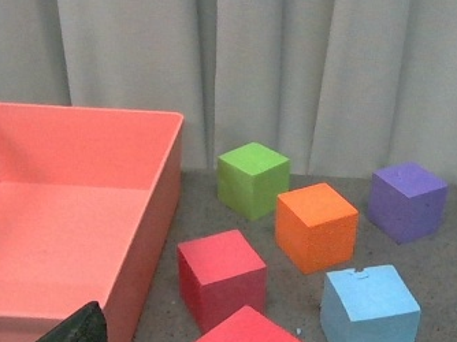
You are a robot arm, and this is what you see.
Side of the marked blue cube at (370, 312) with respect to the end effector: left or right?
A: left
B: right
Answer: B
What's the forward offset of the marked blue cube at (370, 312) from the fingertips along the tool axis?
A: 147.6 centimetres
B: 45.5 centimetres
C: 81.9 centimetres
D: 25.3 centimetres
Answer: D
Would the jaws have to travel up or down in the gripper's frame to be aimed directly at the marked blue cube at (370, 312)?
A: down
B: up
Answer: A
